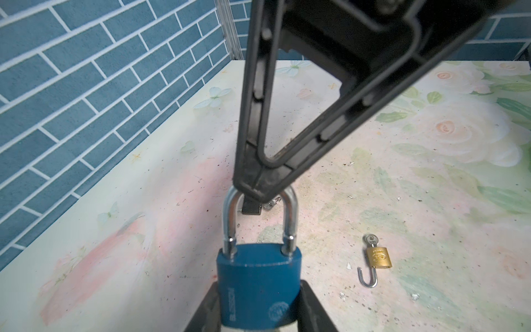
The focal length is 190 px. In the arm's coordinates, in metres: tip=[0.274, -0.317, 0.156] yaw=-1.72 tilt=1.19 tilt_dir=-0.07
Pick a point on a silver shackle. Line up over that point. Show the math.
Silver shackle: at (231, 250)
Spot straight below the gripper: (256, 289)
Offset right in the image ≈ -0.004 m
Offset up in the image ≈ 0.007 m
Image right, in the arm's axes = (cos(yaw), sin(yaw)) = (cos(-1.72), sin(-1.72)) = (-0.149, -0.989)
Image up, in the arm's axes = (-sin(yaw), cos(yaw)) = (0.989, -0.149)
Move = offset right × image right + offset up × image up = -0.004 × (-0.149, -0.989) + 0.007 × (0.989, -0.149) = (0.008, 0.003) m
Target = tip + move = (0.274, -0.317) + (0.008, 0.003) = (0.282, -0.314) m
Length of the move = √(0.008² + 0.003²) = 0.009 m
Lined up to begin with (within 0.02 m)? 0.009 < 0.02, so yes
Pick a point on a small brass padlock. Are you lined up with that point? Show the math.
Small brass padlock: at (377, 253)
Spot straight below the gripper: (256, 289)
Offset right in the image ≈ 0.113 m
Offset up in the image ≈ 0.056 m
Image right, in the arm's axes = (cos(yaw), sin(yaw)) = (cos(-1.72), sin(-1.72)) = (-0.149, -0.989)
Image up, in the arm's axes = (-sin(yaw), cos(yaw)) = (0.989, -0.149)
Move = offset right × image right + offset up × image up = 0.113 × (-0.149, -0.989) + 0.056 × (0.989, -0.149) = (0.039, -0.120) m
Target = tip + move = (0.274, -0.317) + (0.039, -0.120) = (0.313, -0.437) m
Length of the move = √(0.039² + (-0.120)²) = 0.126 m
Lined up (within 0.02 m)? 0.126 ≥ 0.02, so no
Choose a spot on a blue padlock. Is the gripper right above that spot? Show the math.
Blue padlock: at (259, 269)
Spot straight below the gripper: (256, 289)
Offset right in the image ≈ 0.007 m
Offset up in the image ≈ 0.001 m
Image right, in the arm's axes = (cos(yaw), sin(yaw)) = (cos(-1.72), sin(-1.72)) = (-0.149, -0.989)
Image up, in the arm's axes = (-sin(yaw), cos(yaw)) = (0.989, -0.149)
Move = offset right × image right + offset up × image up = 0.007 × (-0.149, -0.989) + 0.001 × (0.989, -0.149) = (0.000, -0.007) m
Target = tip + move = (0.274, -0.317) + (0.000, -0.007) = (0.274, -0.324) m
Length of the move = √(0.000² + (-0.007)²) = 0.007 m
Lined up (within 0.02 m)? 0.007 < 0.02, so yes
